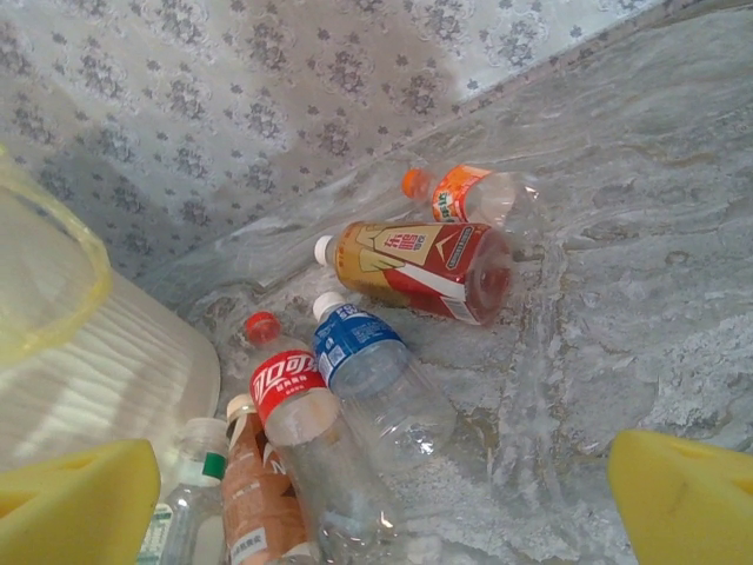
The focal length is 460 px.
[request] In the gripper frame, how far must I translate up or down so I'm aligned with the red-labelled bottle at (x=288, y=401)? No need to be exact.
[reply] The gripper should go 15 centimetres down.
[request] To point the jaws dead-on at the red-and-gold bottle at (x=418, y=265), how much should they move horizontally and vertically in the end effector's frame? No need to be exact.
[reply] Move the gripper 3 centimetres right and 6 centimetres down.
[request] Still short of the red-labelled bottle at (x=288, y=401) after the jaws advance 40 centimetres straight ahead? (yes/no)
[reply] No
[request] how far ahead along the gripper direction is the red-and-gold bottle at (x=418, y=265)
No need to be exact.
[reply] 25 centimetres along the approach axis.
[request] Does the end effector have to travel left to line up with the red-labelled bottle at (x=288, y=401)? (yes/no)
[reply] Yes
